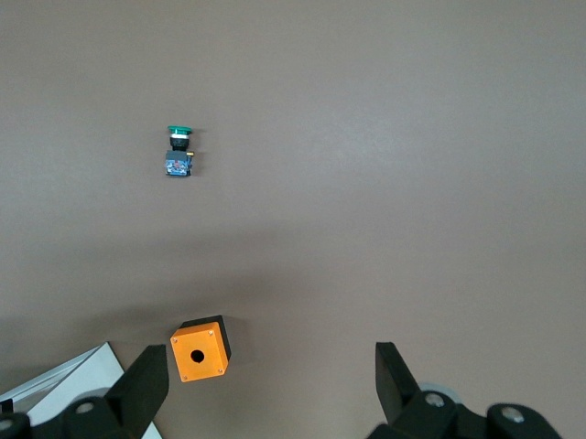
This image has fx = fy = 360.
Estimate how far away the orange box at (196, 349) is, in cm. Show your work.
Physical size ~ 8.7 cm
Endpoints: (174, 355), (228, 343)
Size in pixels = sqrt((228 - 174)**2 + (355 - 343)**2) = 55 px
Depth = focal length * physical size / size in pixels = 360 * 8.7 / 55 = 56.9 cm
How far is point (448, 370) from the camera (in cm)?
62.4
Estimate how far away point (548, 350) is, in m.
0.614
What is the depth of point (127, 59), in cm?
56.9
